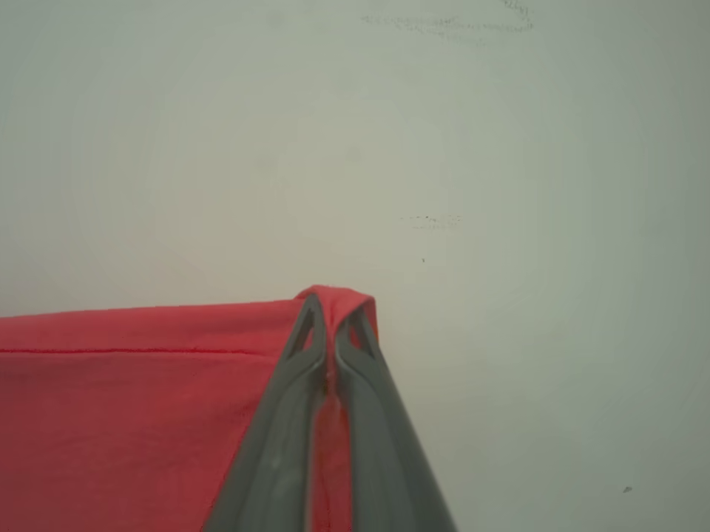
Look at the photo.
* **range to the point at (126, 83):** 20.2 cm
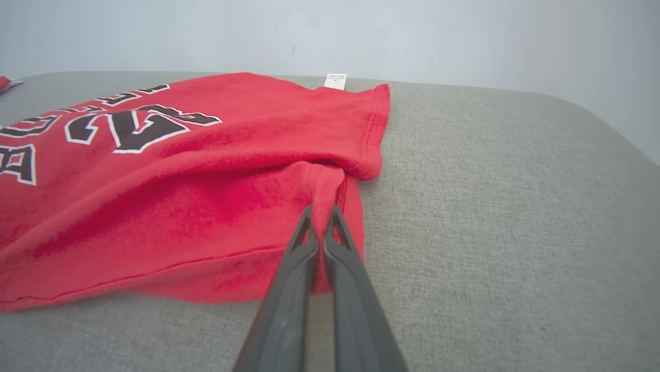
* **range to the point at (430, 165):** 21.0 cm
